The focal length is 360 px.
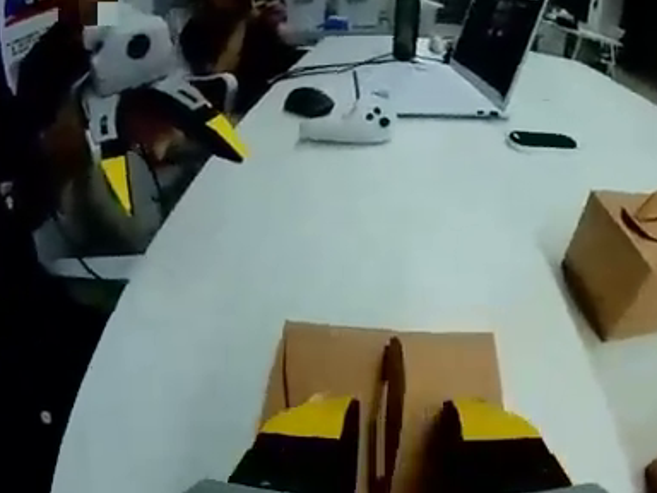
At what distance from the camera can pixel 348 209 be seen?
1.207ft

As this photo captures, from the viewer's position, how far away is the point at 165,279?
307mm

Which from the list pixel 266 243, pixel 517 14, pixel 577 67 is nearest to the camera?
pixel 266 243

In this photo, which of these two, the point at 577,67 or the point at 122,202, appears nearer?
the point at 122,202

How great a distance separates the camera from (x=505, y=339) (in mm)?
233

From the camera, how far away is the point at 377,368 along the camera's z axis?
139mm

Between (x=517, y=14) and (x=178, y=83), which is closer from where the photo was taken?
(x=178, y=83)

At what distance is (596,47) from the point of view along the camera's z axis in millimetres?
3659

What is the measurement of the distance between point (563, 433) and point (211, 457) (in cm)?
22.0

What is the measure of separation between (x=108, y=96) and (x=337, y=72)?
0.64 meters

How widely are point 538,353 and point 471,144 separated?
0.34 m

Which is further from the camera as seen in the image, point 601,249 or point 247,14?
point 247,14

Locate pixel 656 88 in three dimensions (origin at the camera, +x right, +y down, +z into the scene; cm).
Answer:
(426.0, -214.7, 297.5)

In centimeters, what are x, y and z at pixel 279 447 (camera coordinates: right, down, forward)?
(-1.4, 5.0, 8.0)

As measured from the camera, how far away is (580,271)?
0.815 ft

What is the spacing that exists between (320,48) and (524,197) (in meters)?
0.98

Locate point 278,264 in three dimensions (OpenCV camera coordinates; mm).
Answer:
(-44, 16, 313)

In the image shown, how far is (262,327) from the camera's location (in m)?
0.26

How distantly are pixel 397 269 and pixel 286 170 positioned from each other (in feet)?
0.69

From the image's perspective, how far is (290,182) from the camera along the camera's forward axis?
417 millimetres

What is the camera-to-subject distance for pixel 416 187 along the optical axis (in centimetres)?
39.1

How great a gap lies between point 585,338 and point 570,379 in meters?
0.04

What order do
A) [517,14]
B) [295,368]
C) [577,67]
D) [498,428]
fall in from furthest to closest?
[577,67] > [517,14] > [295,368] > [498,428]
